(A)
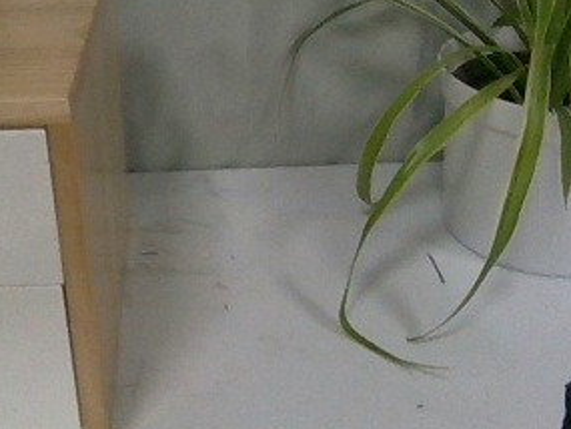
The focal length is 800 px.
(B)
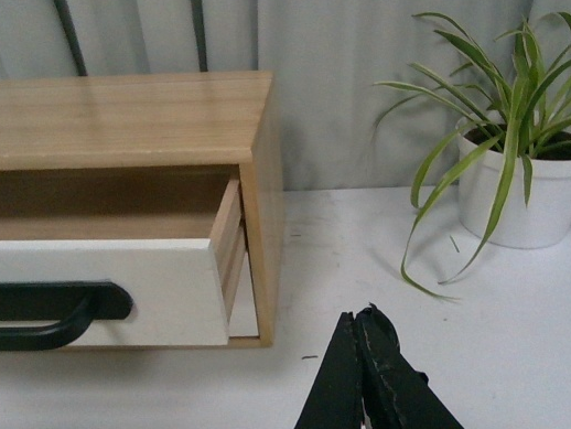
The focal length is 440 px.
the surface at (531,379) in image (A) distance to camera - 0.506 m
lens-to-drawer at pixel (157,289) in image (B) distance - 0.257 m
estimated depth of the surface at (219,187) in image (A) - 0.698 m
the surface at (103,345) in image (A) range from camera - 0.400 m
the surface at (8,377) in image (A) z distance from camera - 0.386 m
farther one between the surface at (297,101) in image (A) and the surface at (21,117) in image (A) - The surface at (297,101) in image (A)
